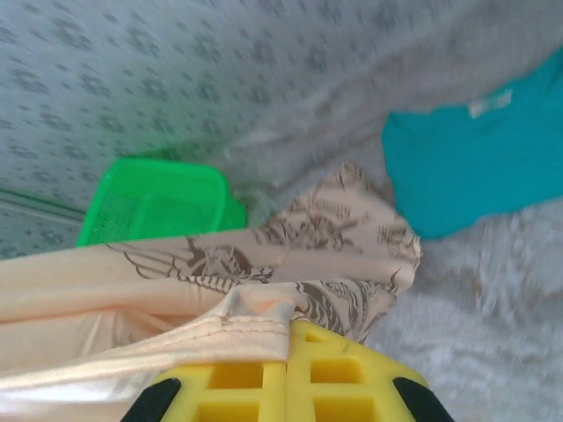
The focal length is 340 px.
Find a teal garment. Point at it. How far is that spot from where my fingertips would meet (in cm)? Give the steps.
Where the fingertips would meet: pixel (286, 341), depth ≈ 9.3 cm
Teal garment: pixel (460, 167), depth ≈ 37.5 cm
Forward = object depth - fingertip depth = 37.5 - 9.3 = 28.2 cm
Right of the fingertips ≈ 19.4 cm
Down from the fingertips ≈ -8.4 cm
Straight-line distance = √(forward² + right² + down²) = √(28.2² + 19.4² + (-8.4)²) = 35.2 cm
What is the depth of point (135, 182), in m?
0.71
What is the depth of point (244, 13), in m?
0.46
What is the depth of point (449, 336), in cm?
36.9
